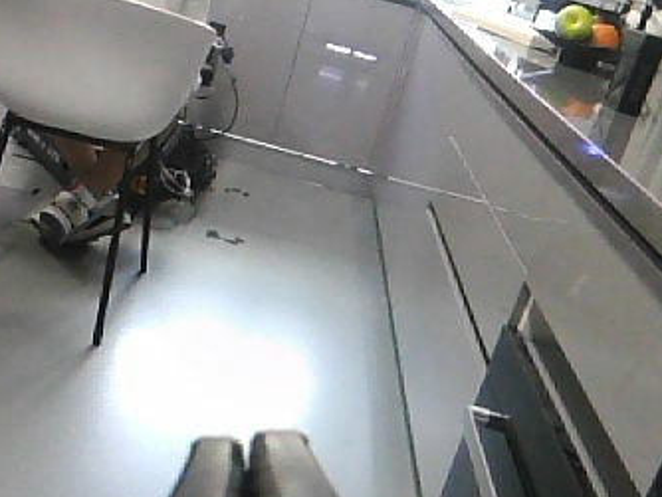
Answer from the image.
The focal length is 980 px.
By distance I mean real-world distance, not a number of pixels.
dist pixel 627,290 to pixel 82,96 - 1.37 metres
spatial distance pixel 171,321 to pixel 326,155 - 1.83 metres
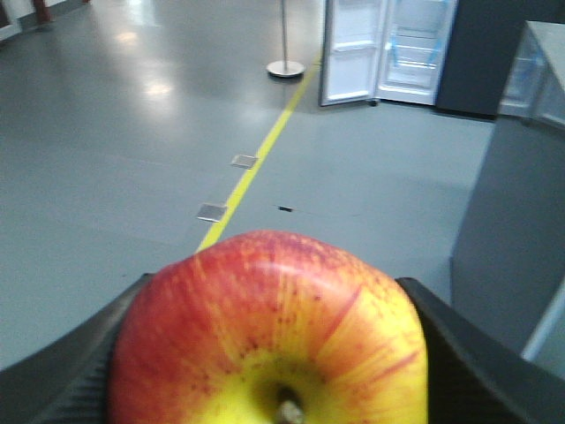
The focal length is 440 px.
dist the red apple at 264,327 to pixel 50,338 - 1.60 metres
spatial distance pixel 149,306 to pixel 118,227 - 1.90 metres
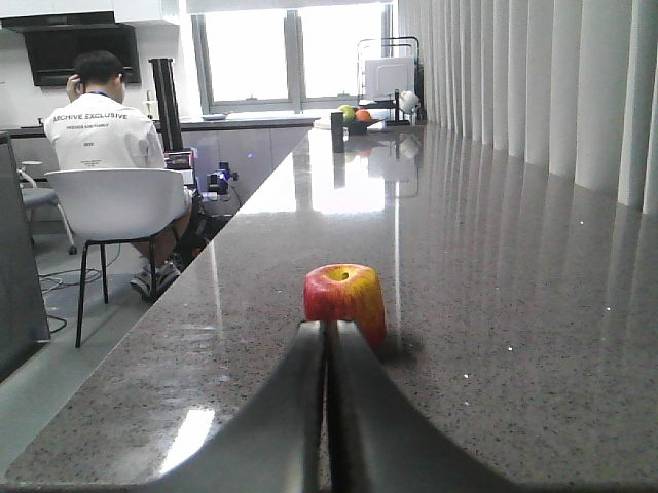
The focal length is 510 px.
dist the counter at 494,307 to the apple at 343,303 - 0.18 metres
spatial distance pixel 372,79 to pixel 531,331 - 2.92 metres
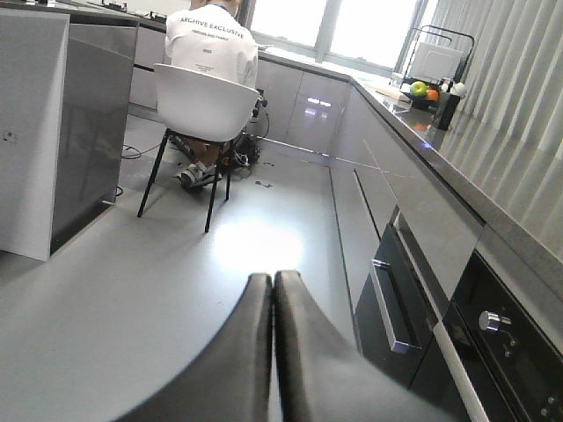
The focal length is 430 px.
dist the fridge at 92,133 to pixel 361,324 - 1.30 metres
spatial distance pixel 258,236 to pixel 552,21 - 1.71 metres
